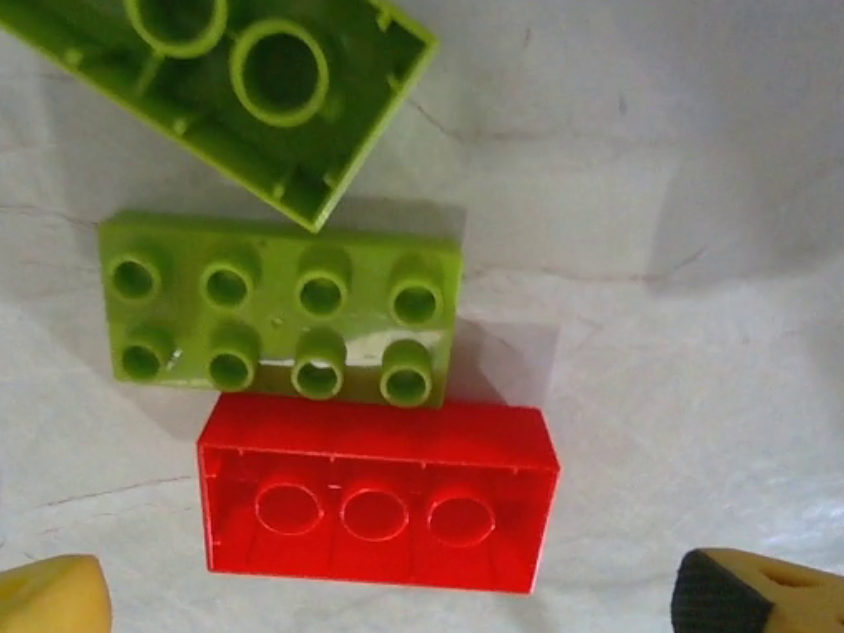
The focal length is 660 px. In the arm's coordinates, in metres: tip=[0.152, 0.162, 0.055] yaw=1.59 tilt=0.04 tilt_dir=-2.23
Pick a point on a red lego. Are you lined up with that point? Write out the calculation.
Red lego: at (333, 489)
Where the gripper would land: (397, 472)
Offset right in the picture ≈ -0.012 m
Offset up in the picture ≈ -0.007 m
Picture right, in the arm's axes = (cos(yaw), sin(yaw)) = (cos(1.59), sin(1.59)) = (-0.019, 1.000)
Picture up, in the arm's axes = (-sin(yaw), cos(yaw)) = (-1.000, -0.019)
Move = offset right × picture right + offset up × picture up = -0.012 × (-0.019, 1.000) + (-0.007) × (-1.000, -0.019) = (0.007, -0.012) m
Target = tip + move = (0.152, 0.162) + (0.007, -0.012) = (0.159, 0.150) m
Distance to move = √(0.007² + (-0.012)²) = 0.014 m
Lined up (within 0.02 m)? 0.014 < 0.02, so yes
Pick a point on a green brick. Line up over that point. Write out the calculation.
Green brick: at (248, 47)
Where the gripper would land: (397, 472)
Offset right in the picture ≈ -0.019 m
Offset up in the picture ≈ 0.070 m
Picture right, in the arm's axes = (cos(yaw), sin(yaw)) = (cos(1.59), sin(1.59)) = (-0.019, 1.000)
Picture up, in the arm's axes = (-sin(yaw), cos(yaw)) = (-1.000, -0.019)
Move = offset right × picture right + offset up × picture up = -0.019 × (-0.019, 1.000) + 0.070 × (-1.000, -0.019) = (-0.070, -0.020) m
Target = tip + move = (0.152, 0.162) + (-0.070, -0.020) = (0.082, 0.142) m
Distance to move = √((-0.070)² + (-0.020)²) = 0.073 m
Lined up before moving (within 0.02 m)? 0.073 ≥ 0.02, so no
